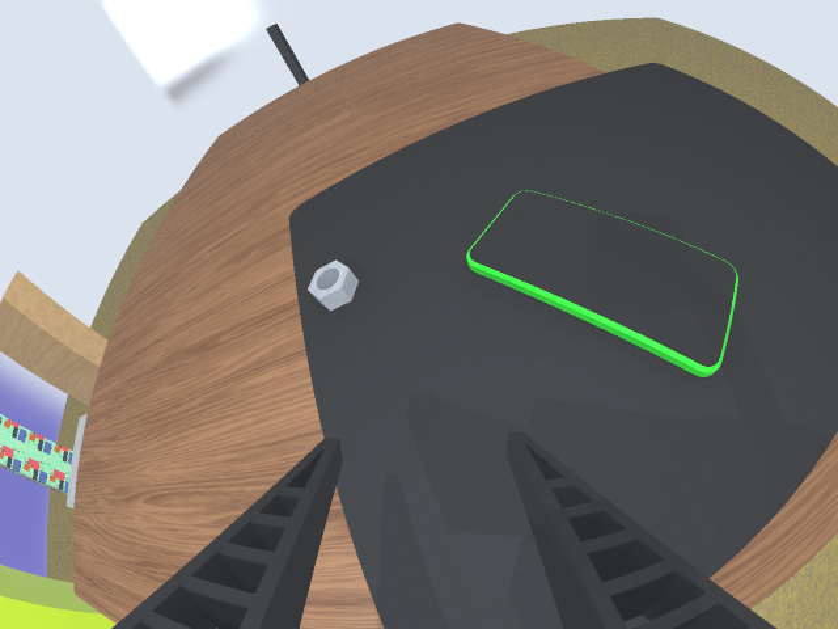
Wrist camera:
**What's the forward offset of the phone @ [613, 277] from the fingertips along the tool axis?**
2.1 in

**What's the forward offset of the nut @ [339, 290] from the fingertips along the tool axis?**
3.9 in

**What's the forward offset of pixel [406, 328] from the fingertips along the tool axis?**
3.2 in

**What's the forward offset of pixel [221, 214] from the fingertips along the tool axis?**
11.8 in

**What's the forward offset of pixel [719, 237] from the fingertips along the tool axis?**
2.1 in

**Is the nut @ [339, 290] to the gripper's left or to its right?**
Left

